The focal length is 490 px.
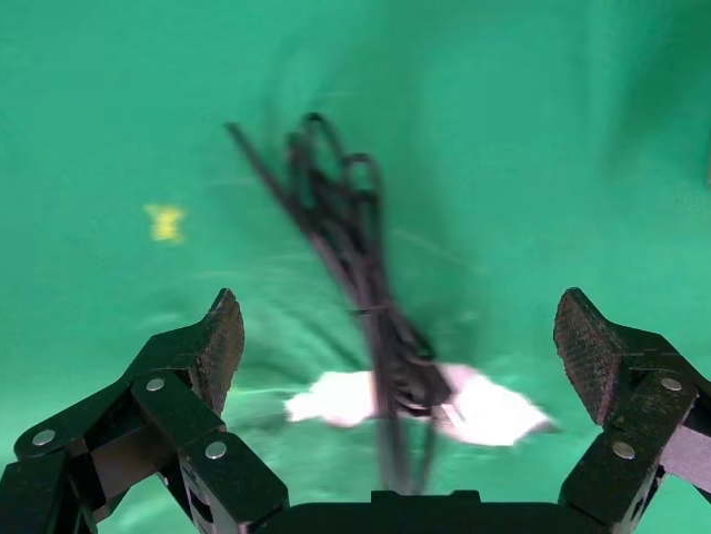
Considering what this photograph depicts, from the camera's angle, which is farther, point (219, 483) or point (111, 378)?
point (111, 378)

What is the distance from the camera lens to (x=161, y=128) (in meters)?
0.18

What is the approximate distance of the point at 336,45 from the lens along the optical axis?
179 millimetres

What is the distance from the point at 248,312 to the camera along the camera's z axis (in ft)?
0.61

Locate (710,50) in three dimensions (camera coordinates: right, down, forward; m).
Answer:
(0.139, -0.085, 0.186)

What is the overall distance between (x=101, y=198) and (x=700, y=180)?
233mm

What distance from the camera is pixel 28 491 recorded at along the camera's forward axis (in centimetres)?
7.6

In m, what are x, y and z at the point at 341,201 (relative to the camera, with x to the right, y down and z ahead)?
(-0.005, -0.025, 0.184)

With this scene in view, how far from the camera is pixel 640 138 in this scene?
0.616 ft

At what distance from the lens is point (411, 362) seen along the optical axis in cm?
19.0

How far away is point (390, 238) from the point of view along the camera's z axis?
18.7 cm

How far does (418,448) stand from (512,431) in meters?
0.04

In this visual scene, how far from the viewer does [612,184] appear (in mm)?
189

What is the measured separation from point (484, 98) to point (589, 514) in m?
0.15

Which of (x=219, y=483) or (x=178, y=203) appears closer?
(x=219, y=483)

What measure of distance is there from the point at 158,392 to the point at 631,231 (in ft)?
0.59

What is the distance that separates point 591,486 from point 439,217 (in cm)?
12.7

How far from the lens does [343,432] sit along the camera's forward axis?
192 millimetres

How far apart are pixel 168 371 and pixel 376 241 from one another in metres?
0.10

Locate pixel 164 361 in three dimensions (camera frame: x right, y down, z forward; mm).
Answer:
(-42, 21, 108)
